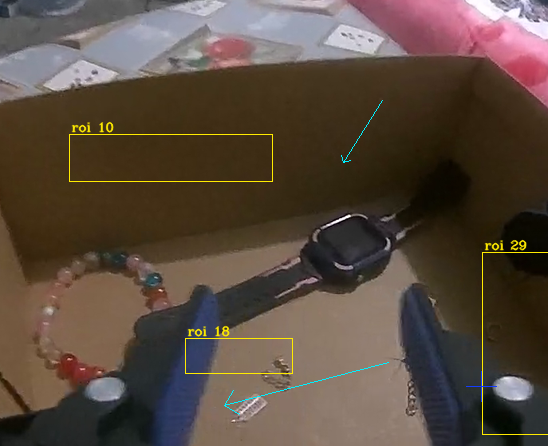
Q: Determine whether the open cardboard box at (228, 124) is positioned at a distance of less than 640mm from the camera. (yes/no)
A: Yes
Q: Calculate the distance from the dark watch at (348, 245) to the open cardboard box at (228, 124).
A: 99mm
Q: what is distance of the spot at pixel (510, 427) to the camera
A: 67mm
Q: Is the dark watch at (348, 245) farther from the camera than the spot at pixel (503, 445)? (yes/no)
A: Yes
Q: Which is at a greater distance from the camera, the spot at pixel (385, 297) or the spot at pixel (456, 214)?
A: The spot at pixel (456, 214)
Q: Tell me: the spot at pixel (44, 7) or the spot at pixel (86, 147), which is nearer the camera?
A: The spot at pixel (86, 147)
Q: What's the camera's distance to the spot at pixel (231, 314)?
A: 259mm
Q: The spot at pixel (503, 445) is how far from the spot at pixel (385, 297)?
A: 215mm
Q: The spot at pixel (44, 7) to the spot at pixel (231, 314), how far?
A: 1929mm
